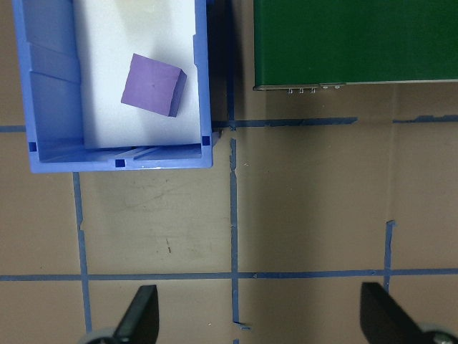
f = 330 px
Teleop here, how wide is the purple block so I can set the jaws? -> 73 mm
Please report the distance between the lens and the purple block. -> 407 mm
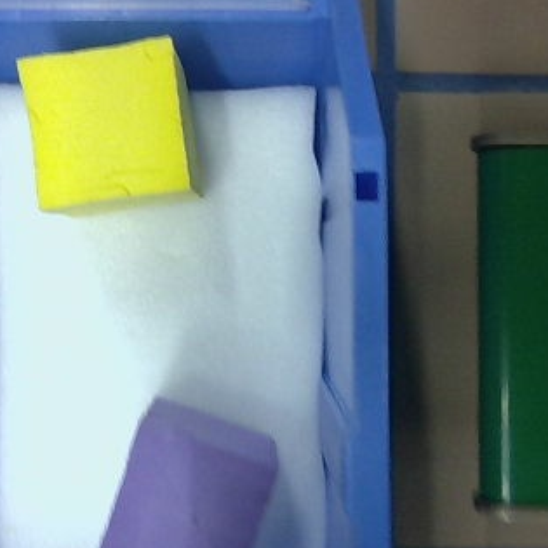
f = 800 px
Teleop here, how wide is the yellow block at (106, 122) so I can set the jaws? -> 63 mm
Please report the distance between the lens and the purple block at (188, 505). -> 328 mm
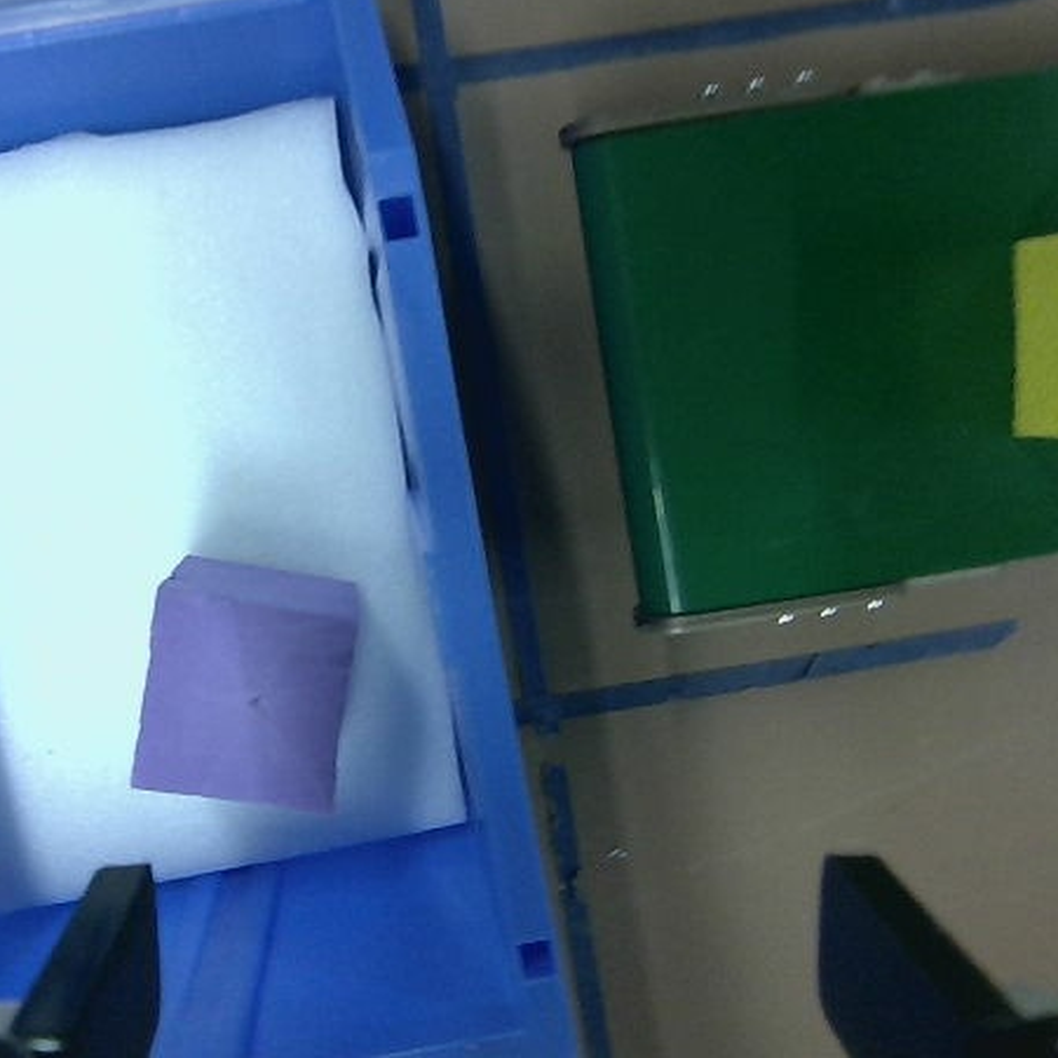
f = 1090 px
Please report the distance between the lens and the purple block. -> 319 mm
